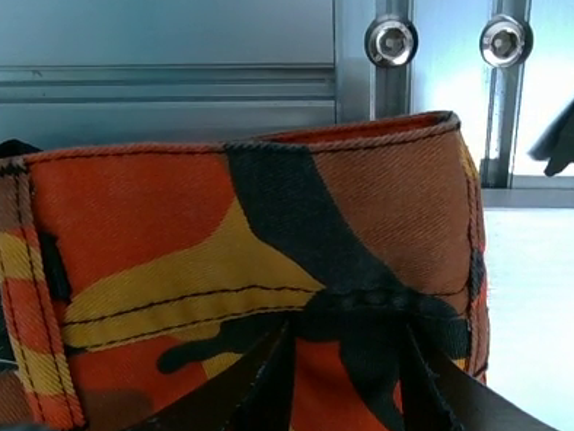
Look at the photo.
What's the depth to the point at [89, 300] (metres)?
0.139 metres, roughly.
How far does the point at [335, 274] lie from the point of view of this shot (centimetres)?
13.0 centimetres from the camera.
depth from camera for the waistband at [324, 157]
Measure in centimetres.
About 12.3 centimetres from the camera.
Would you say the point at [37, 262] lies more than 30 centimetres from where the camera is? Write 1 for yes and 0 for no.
0
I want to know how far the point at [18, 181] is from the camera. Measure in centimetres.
Close to 13.2 centimetres.
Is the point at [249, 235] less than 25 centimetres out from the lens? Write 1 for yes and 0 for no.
1
